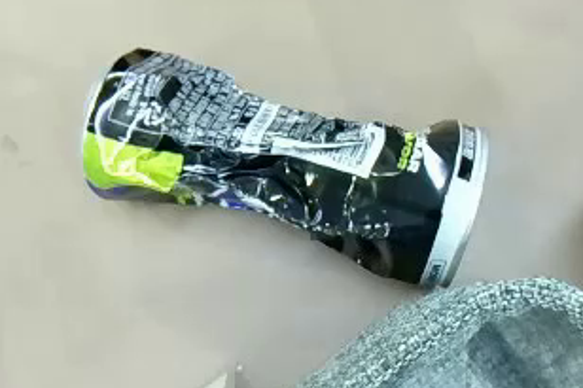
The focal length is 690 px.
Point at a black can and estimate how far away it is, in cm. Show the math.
Location: (284, 165)
Endpoints: (86, 121), (475, 213)
Apparent span = sqrt((475 - 86)^2 + (213 - 121)^2) = 400 px
Actual span ≈ 12.4 cm
Depth = focal length * actual span / apparent span = 690 * 12.4 / 400 = 21.4 cm
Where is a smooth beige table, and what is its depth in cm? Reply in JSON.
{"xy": [40, 52], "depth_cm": 27.6}
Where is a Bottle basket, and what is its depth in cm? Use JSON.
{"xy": [455, 337], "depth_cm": 17.3}
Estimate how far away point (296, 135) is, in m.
0.21
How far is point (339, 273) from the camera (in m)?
0.25
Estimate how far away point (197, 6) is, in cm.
26.6
